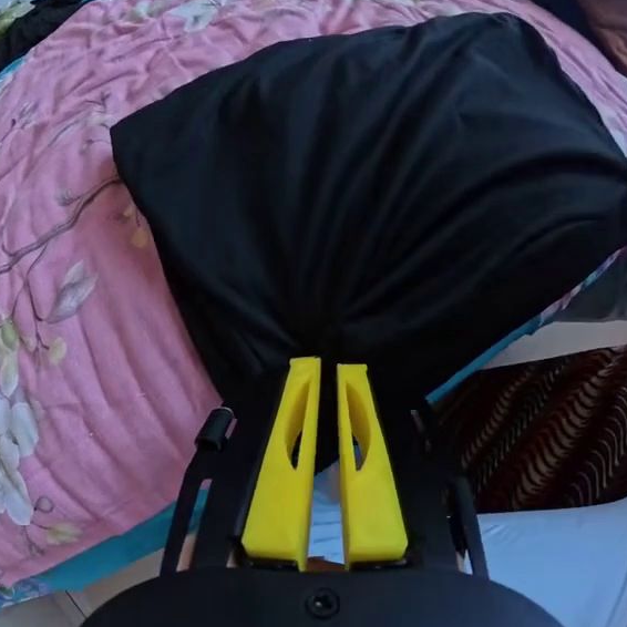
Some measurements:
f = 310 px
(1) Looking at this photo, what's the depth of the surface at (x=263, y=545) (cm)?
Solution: 5.4 centimetres.
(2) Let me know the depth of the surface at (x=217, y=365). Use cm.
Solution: 17.9 centimetres.
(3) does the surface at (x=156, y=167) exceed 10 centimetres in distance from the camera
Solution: Yes.
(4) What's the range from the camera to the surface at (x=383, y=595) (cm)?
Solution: 3.9 centimetres.
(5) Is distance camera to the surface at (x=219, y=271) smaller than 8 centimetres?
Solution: No.
